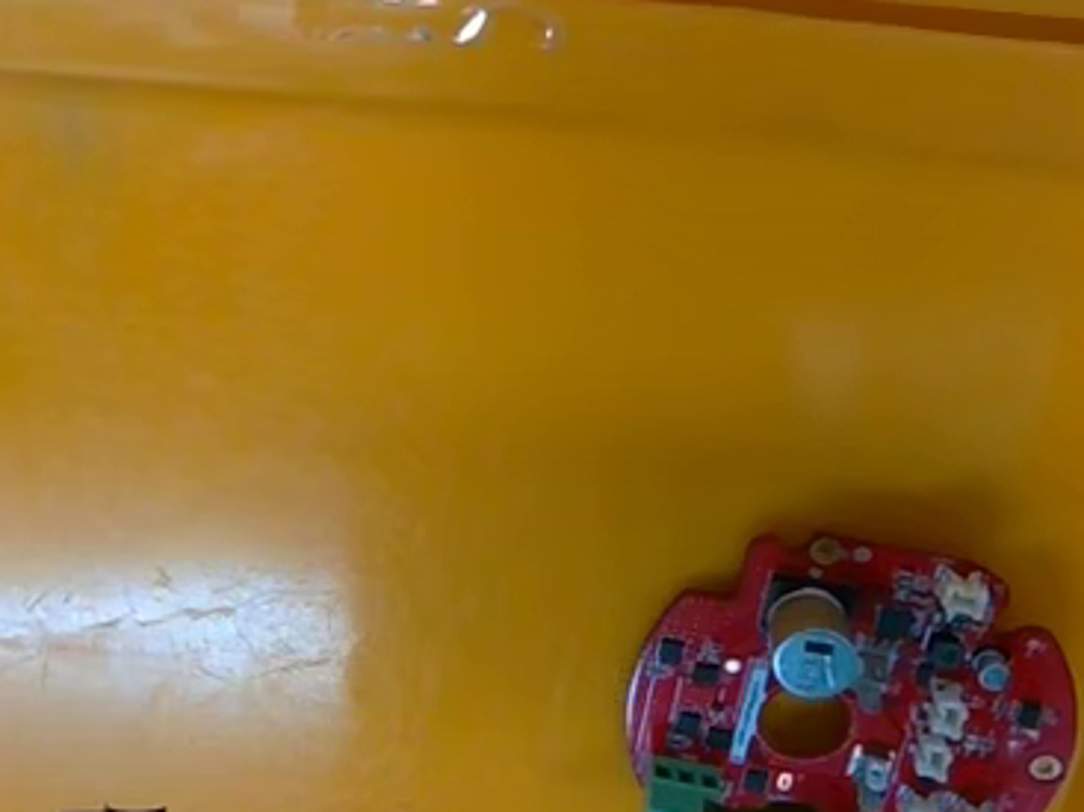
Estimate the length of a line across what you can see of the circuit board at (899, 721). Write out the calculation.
Real span ≈ 9.1 cm
Opposite edges: (638, 664), (1071, 760)
Apparent span = √((1071 - 638)² + (760 - 664)²) = 444 px
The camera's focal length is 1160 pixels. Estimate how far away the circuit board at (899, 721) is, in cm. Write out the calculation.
Depth = focal length × real span / apparent span = 1160 × 9.1 / 444 = 23.8 cm
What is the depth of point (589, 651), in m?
0.250
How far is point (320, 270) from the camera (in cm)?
21.9
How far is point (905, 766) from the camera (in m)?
0.243
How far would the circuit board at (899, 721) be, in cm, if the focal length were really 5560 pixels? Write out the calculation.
Depth = focal length × real span / apparent span = 5560 × 9.1 / 444 = 114.0 cm
